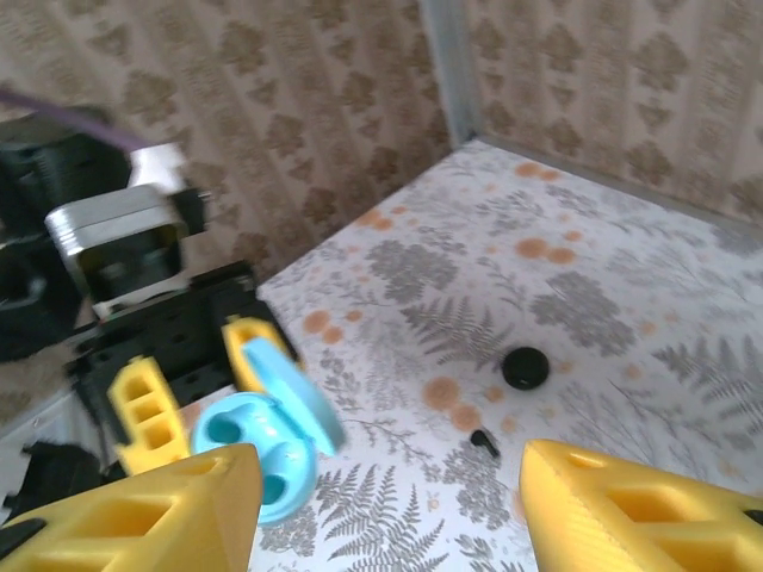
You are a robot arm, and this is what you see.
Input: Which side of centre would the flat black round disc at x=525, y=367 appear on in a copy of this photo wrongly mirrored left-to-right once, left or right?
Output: Left
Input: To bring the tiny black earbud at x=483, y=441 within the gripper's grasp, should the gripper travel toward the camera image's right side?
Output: Yes
